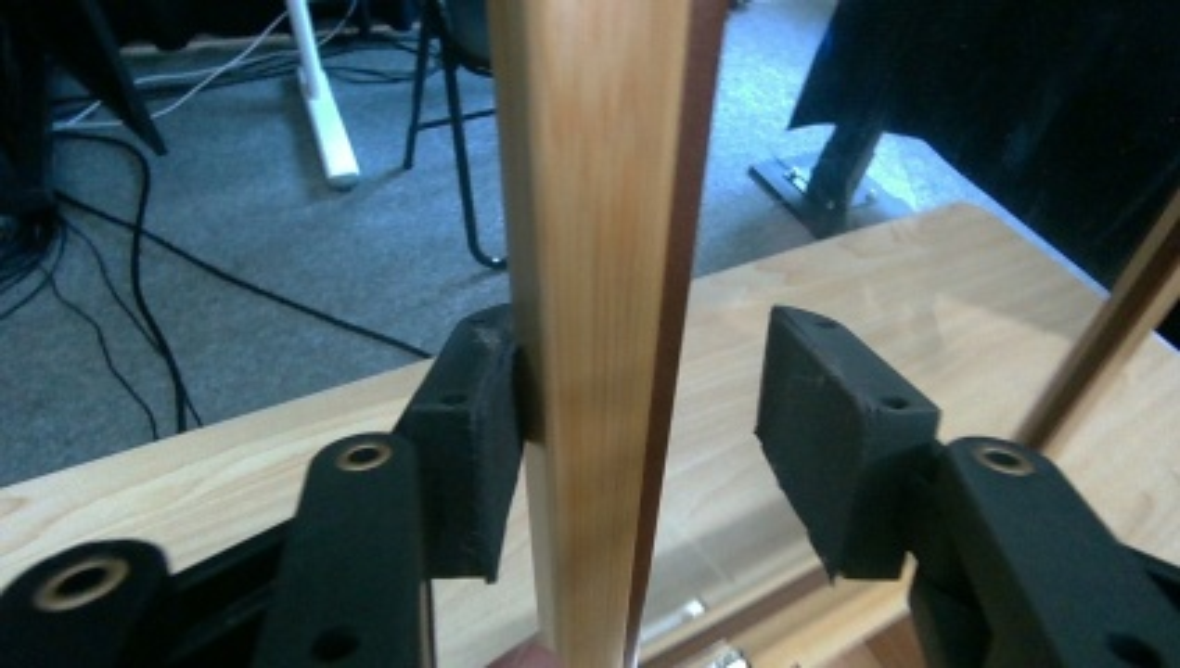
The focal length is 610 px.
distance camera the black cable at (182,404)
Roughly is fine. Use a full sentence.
The distance from the camera to the black cable at (182,404) is 38 in.
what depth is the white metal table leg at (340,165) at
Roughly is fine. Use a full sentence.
The white metal table leg at (340,165) sits 52 in from the camera.
